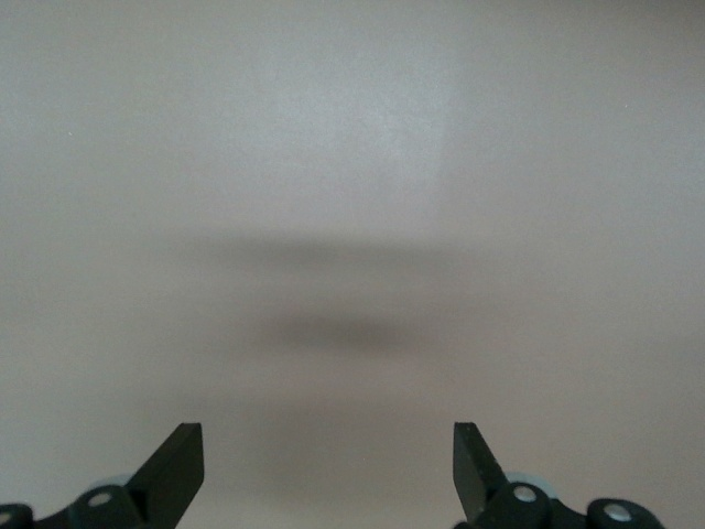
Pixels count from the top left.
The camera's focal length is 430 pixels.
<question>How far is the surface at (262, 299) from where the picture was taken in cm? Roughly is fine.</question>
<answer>It's roughly 48 centimeters from the lens.</answer>
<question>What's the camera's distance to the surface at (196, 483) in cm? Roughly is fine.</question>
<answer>Close to 14 centimeters.</answer>
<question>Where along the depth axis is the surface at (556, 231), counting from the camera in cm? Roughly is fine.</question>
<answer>About 47 centimeters.</answer>
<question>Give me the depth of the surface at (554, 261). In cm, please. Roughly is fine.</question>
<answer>The surface at (554, 261) sits about 47 centimeters away.</answer>
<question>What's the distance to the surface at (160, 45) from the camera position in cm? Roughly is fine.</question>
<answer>Estimated at 42 centimeters.</answer>
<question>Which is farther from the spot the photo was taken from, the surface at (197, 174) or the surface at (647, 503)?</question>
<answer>The surface at (647, 503) is the farther one.</answer>
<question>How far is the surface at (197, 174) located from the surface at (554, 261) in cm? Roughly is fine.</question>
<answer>Around 40 centimeters.</answer>
